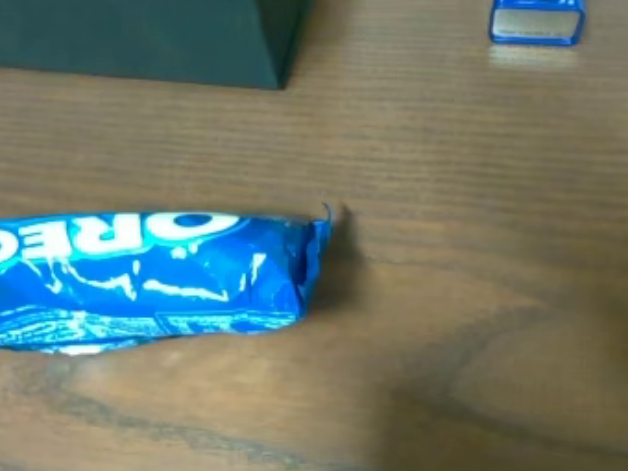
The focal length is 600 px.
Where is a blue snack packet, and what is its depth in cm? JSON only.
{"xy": [85, 283], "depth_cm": 18.3}
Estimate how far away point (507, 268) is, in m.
0.225
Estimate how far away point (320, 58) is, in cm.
26.9
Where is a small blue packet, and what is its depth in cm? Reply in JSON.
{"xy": [536, 17], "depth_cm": 25.1}
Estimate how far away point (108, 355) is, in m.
0.219
